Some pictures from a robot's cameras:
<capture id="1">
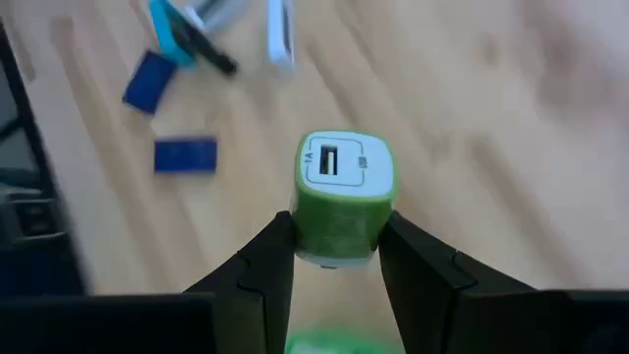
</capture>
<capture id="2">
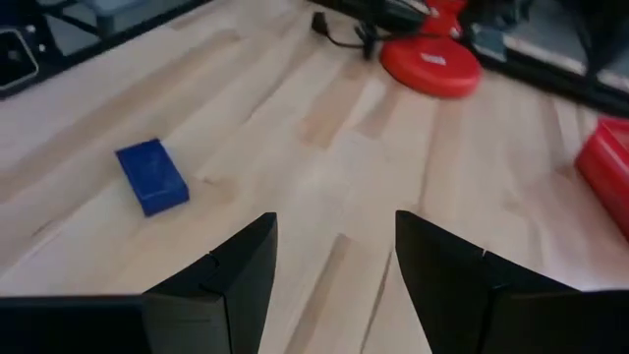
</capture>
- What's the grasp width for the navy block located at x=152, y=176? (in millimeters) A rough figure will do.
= 34
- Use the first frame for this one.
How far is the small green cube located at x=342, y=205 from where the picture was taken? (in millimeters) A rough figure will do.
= 83
